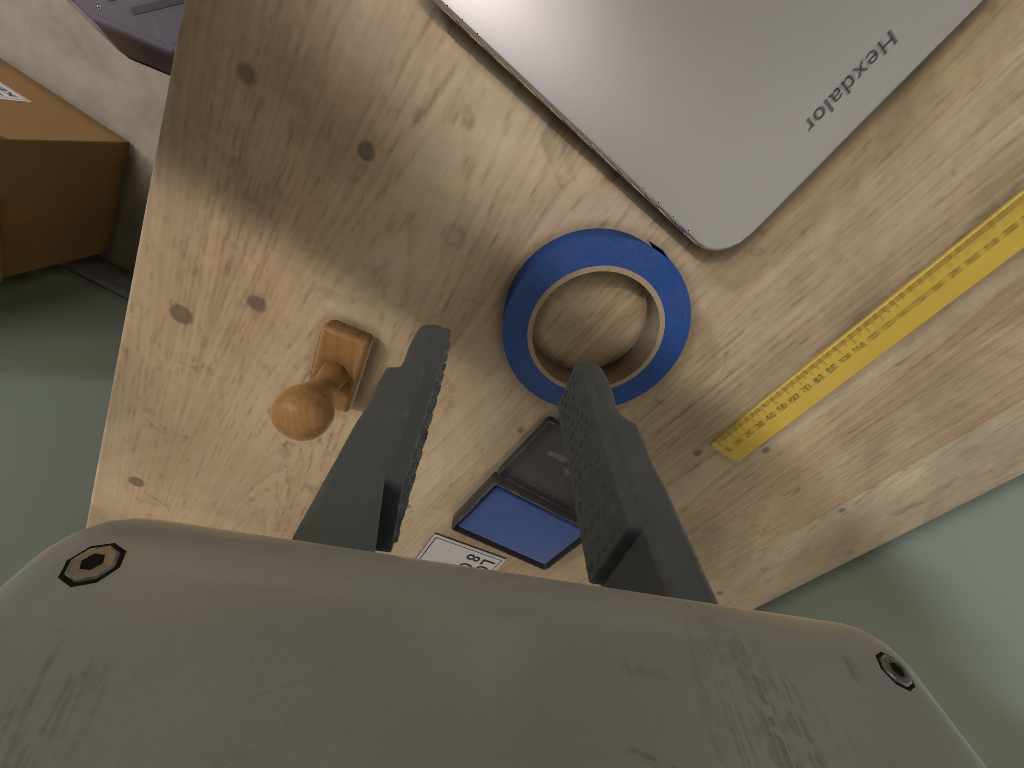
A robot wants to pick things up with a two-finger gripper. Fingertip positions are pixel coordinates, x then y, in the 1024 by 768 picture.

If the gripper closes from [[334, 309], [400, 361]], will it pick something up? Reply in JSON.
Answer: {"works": false, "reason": "misses"}

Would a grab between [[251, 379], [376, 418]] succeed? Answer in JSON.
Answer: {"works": true}

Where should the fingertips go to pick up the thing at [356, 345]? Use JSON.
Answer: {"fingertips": [[270, 379], [360, 413]]}

